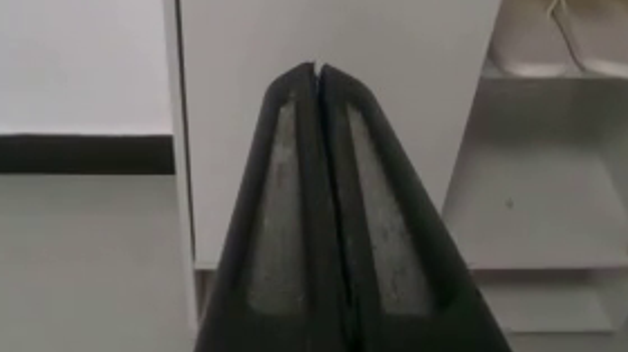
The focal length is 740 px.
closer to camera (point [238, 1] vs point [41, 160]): Point [238, 1]
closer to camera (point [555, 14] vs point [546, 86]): Point [555, 14]
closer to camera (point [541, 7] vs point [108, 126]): Point [541, 7]
